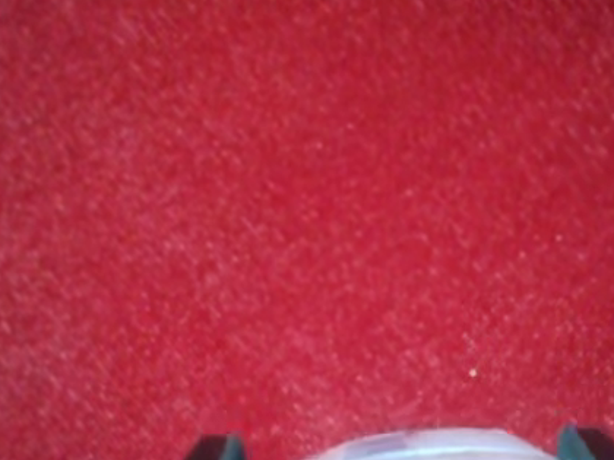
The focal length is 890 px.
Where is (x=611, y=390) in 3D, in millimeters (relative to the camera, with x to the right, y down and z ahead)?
(52, 27, 148)

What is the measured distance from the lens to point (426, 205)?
0.509 ft

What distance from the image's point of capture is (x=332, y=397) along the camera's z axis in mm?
149

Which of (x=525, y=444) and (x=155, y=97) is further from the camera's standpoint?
(x=155, y=97)

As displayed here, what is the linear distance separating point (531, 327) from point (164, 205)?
0.067 meters

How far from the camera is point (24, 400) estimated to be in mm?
152

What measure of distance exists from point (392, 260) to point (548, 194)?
30 mm

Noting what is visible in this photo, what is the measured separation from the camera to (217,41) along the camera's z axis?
163 millimetres

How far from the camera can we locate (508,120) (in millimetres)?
157

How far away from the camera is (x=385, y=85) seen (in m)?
0.160

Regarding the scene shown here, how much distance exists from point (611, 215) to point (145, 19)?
90 millimetres

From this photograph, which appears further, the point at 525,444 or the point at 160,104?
the point at 160,104

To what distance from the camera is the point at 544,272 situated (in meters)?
0.152

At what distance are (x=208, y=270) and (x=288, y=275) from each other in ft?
0.045

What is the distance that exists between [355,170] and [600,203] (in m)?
0.043

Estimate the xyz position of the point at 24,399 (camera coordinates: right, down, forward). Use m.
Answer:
(-0.047, 0.028, 0.152)

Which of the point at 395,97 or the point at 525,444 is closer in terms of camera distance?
the point at 525,444

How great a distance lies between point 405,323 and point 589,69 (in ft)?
0.186

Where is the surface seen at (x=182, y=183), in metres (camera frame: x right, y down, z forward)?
(-0.022, -0.008, 0.158)

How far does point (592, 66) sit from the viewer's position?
0.521 feet

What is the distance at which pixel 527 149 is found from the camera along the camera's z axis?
0.156 meters
